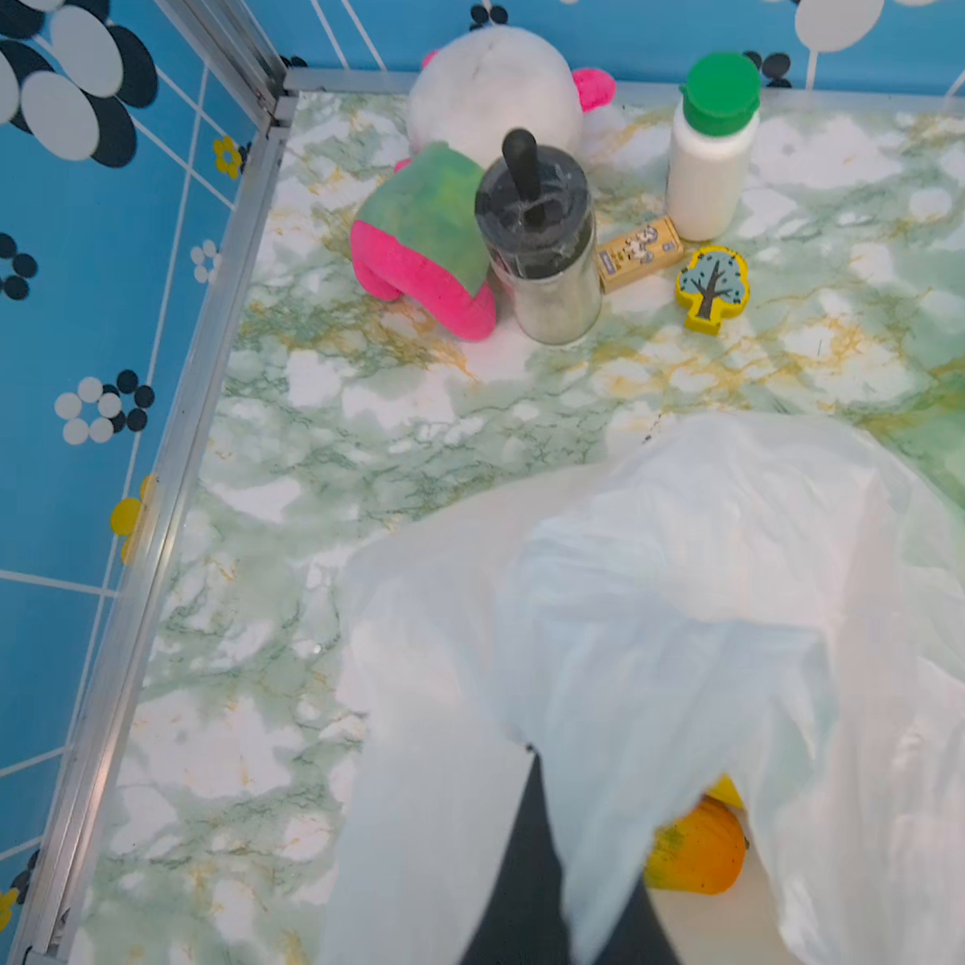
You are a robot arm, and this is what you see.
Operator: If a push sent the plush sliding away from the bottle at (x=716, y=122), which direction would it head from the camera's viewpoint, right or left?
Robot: left
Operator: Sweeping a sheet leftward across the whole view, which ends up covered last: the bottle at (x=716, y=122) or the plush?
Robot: the plush
